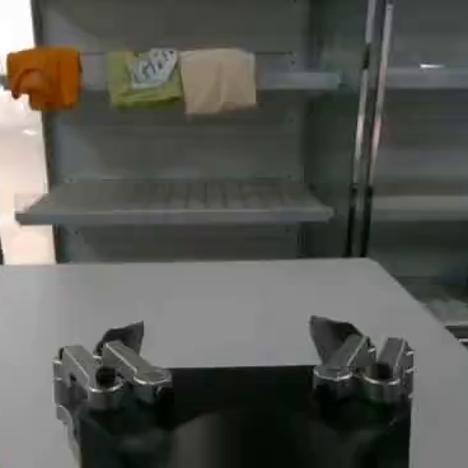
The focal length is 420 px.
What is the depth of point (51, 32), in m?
1.41
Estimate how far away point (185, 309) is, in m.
0.53
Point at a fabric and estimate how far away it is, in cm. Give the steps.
Pixel: (216, 69)
Opposite edges: (184, 83), (255, 79)
Span in the image = √((255 - 184)² + (83 - 79)²) = 71 px
True span ≈ 18.5 cm
Distance = focal length · true span / span in the image = 420 · 18.5 / 71 = 109.4 cm
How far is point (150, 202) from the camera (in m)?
1.28
